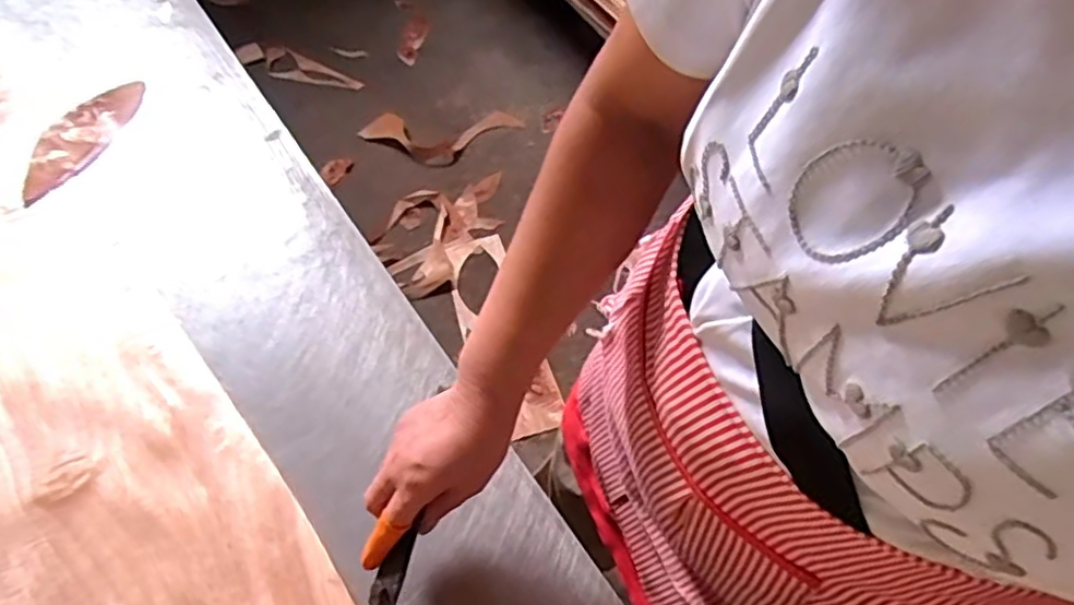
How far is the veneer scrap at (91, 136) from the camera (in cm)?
77.6
